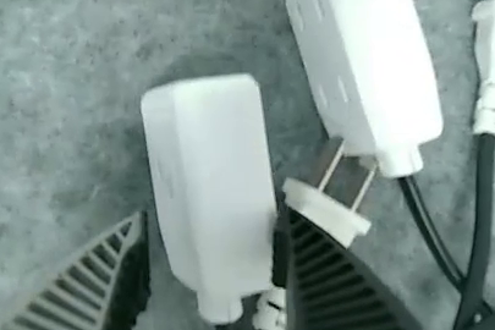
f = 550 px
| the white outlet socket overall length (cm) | 5.6 |
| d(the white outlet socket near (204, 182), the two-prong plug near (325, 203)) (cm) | 3.9 |
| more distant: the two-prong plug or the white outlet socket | two-prong plug |
